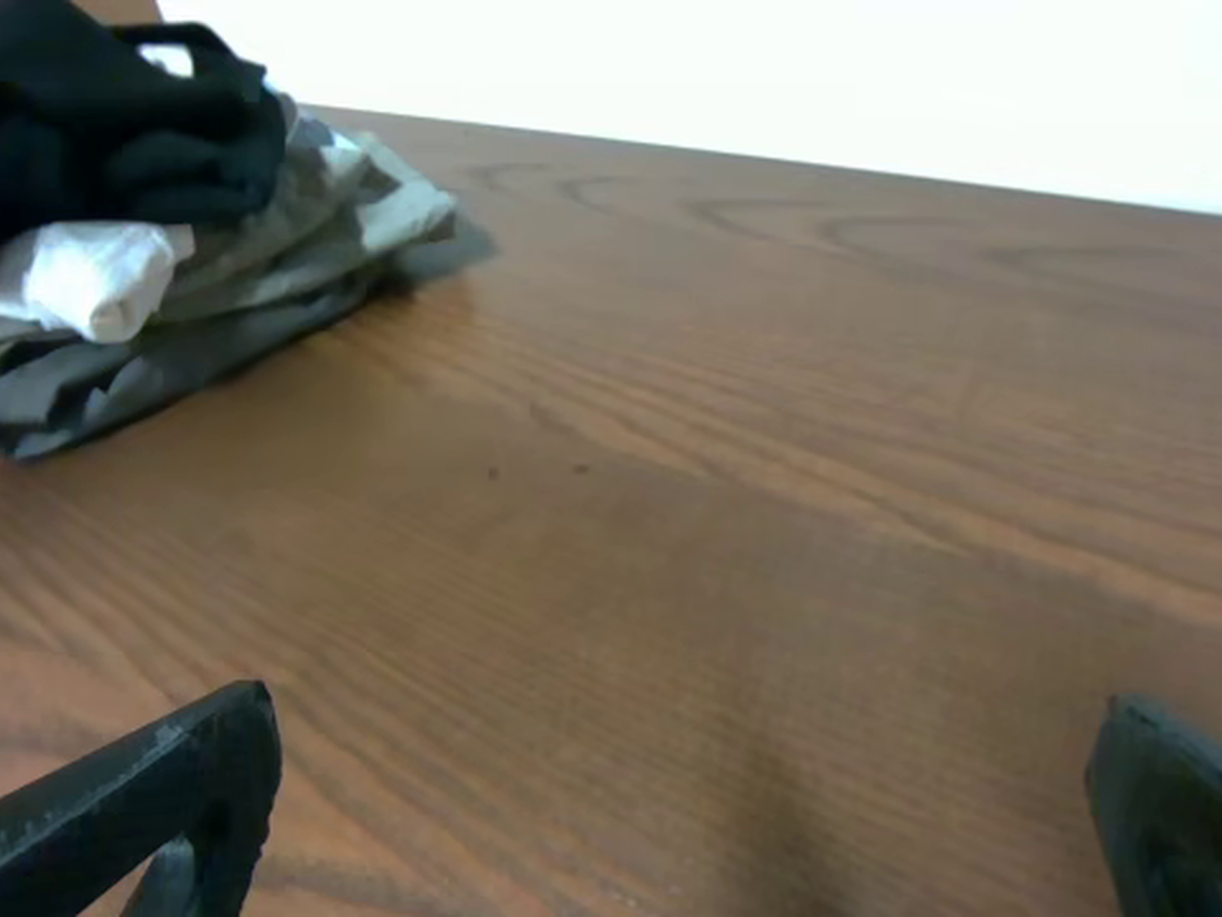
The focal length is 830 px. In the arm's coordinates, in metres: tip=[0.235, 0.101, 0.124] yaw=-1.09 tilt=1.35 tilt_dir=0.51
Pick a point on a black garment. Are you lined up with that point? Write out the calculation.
Black garment: pixel (34, 115)
Spot straight below the gripper: below the picture
Error right in the picture ~ -0.284 m
Error up in the picture ~ 0.315 m
Picture right, in the arm's axes = (cos(yaw), sin(yaw)) = (cos(-1.09), sin(-1.09)) = (0.462, -0.887)
Picture up, in the arm's axes = (-sin(yaw), cos(yaw)) = (0.887, 0.462)
Move = error right * picture right + error up * picture up = -0.284 * (0.462, -0.887) + 0.315 * (0.887, 0.462) = (0.148, 0.397) m
Goal = tip + move = (0.235, 0.101) + (0.148, 0.397) = (0.383, 0.498) m
Length of the move = sqrt(0.148**2 + 0.397**2) = 0.424 m
Lined up (within 0.02 m)? 0.424 >= 0.02, so no
